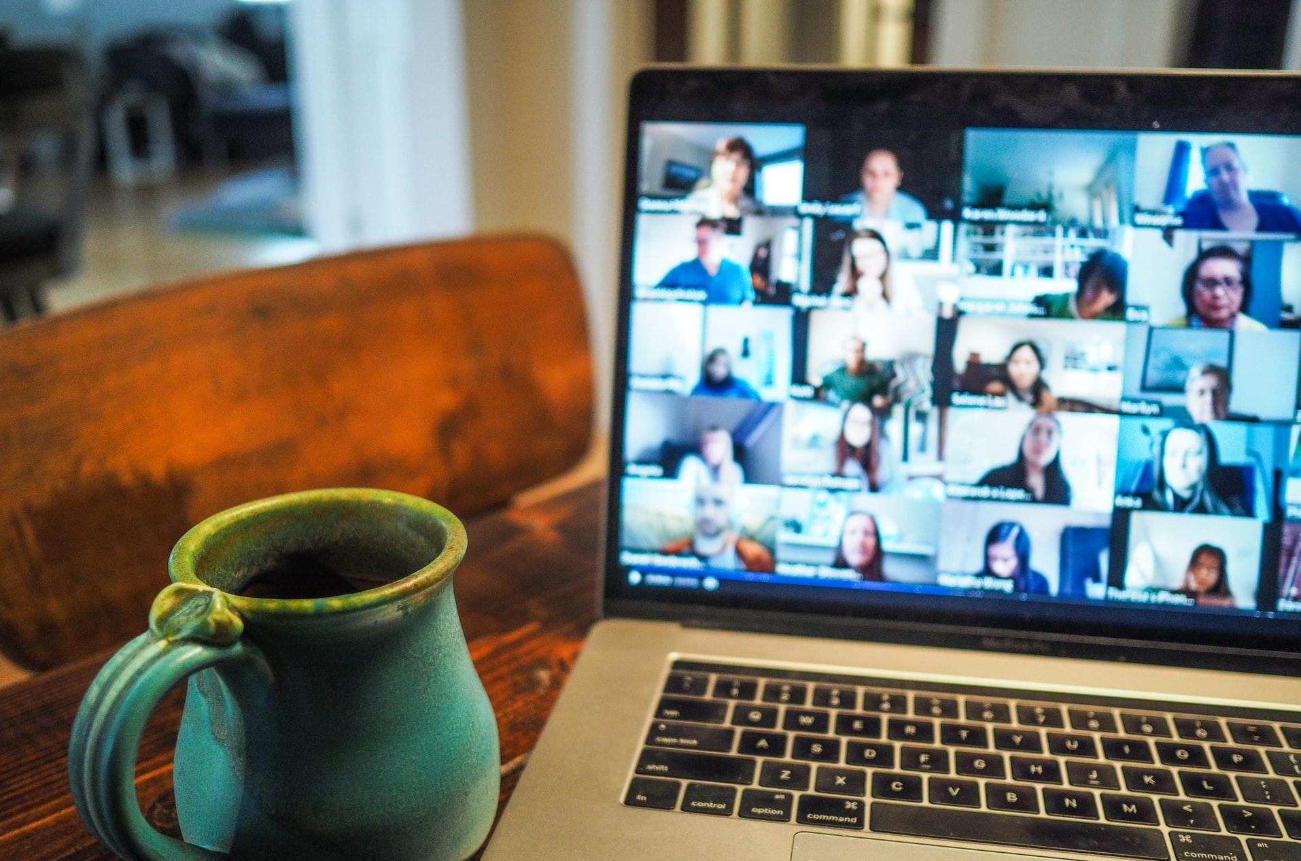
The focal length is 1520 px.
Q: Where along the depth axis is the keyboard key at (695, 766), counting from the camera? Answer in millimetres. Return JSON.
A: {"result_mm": 508}
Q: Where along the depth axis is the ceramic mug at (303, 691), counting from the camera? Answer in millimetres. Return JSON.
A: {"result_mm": 423}
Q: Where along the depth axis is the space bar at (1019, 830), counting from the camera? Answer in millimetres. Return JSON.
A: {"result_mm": 476}
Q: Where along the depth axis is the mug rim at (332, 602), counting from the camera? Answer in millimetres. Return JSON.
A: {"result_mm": 408}
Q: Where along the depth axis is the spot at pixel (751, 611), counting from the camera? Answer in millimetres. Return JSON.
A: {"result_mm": 592}
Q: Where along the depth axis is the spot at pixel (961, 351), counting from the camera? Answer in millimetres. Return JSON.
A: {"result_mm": 574}
